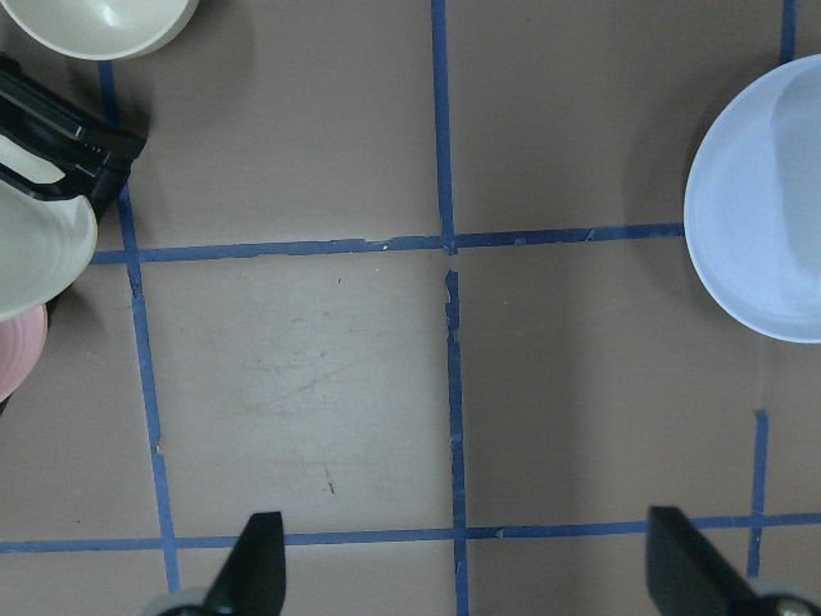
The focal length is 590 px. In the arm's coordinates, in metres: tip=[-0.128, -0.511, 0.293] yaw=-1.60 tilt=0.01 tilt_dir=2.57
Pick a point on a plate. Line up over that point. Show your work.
Plate: at (753, 182)
Spot straight below the gripper: (435, 335)
Offset right in the image ≈ 0.232 m
Offset up in the image ≈ 0.110 m
Image right, in the arm's axes = (cos(yaw), sin(yaw)) = (cos(-1.60), sin(-1.60)) = (-0.029, -1.000)
Image up, in the arm's axes = (-sin(yaw), cos(yaw)) = (1.000, -0.029)
Move = offset right × image right + offset up × image up = 0.232 × (-0.029, -1.000) + 0.110 × (1.000, -0.029) = (0.103, -0.235) m
Goal = tip + move = (-0.128, -0.511) + (0.103, -0.235) = (-0.025, -0.746) m
Distance to move = √(0.103² + (-0.235)²) = 0.257 m
Already lined up (within 0.02 m)? 0.257 ≥ 0.02, so no
